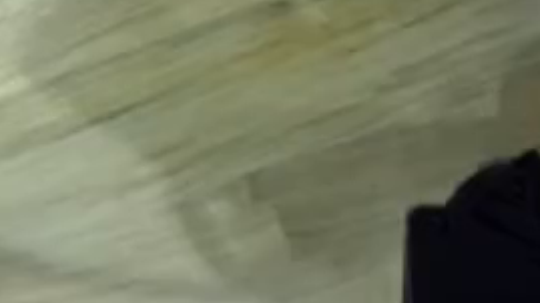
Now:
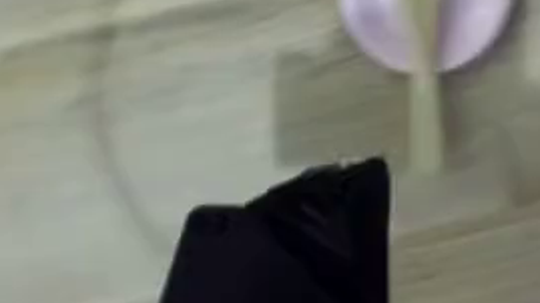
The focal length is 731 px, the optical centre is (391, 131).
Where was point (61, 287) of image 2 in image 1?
out of view
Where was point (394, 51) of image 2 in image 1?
out of view
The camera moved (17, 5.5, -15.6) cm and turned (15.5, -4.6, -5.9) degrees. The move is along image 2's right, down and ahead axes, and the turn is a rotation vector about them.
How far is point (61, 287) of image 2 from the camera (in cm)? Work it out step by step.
Same point in image 1: out of view, so can't triangulate
Depth ≈ 37.5 cm
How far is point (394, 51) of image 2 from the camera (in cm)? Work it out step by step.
Same point in image 1: out of view, so can't triangulate
Depth ≈ 35.2 cm
